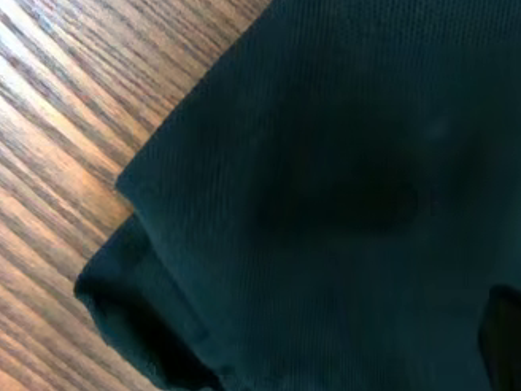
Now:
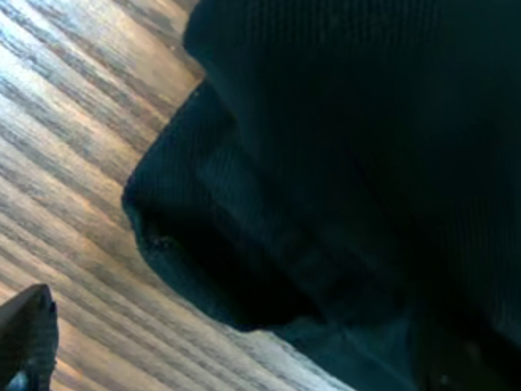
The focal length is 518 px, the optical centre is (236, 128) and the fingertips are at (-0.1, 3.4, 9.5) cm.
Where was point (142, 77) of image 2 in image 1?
[90, 208]
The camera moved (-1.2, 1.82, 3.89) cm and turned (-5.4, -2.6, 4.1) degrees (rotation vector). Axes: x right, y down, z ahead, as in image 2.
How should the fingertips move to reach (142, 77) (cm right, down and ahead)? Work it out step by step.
Same point in image 1: (90, 208)
Lens distortion: small
With the camera's turn undone = (90, 208) rotated by (5.4, 2.6, -4.1) degrees = (121, 167)
Shift in y = 167 - 77 = 90 px
Pixels from centre = 167 - 128 = 39 px
Depth = (focal length * move down - pixels from centre * move ahead) / shift = (518 * 1.82 - 39 * 3.89) / 90 = (942.76 - 151.71) / 90 = 791.05 / 90 = 8.8 cm
Right of the camera = (x - centre x) * depth / focal length = (142 - 236) * 8.8 / 518 = -1.6 cm
Down from the camera = (y - centre y) * depth / focal length = (77 - 128) * 8.8 / 518 = -0.9 cm
Offset = (right, down, depth) - fingertips = (-1.6, -0.9, 8.8) - (-0.1, 3.4, 9.5) = (-1.5, -4.3, -0.7) cm
Would the fingertips close on that exact spot? no
